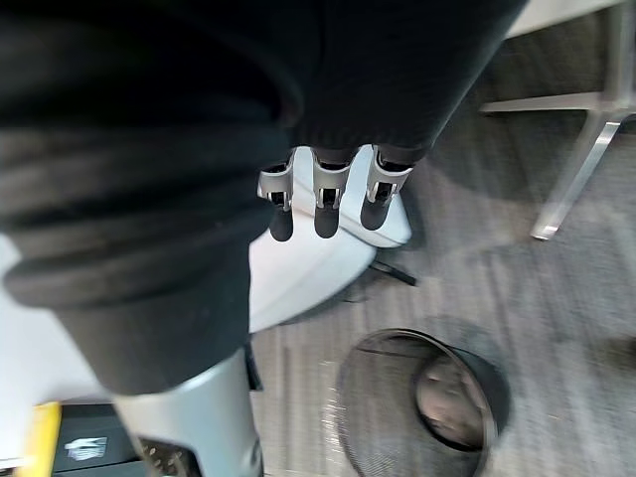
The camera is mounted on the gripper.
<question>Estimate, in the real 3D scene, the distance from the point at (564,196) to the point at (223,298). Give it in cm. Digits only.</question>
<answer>63.7</answer>
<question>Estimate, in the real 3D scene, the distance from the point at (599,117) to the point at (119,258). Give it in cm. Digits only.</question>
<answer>66.5</answer>
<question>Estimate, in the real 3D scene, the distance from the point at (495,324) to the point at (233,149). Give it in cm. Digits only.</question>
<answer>65.0</answer>
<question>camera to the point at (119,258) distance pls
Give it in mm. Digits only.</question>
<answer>48</answer>
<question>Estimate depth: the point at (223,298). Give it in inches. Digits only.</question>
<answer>2.4</answer>
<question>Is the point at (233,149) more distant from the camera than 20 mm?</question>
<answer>Yep.</answer>
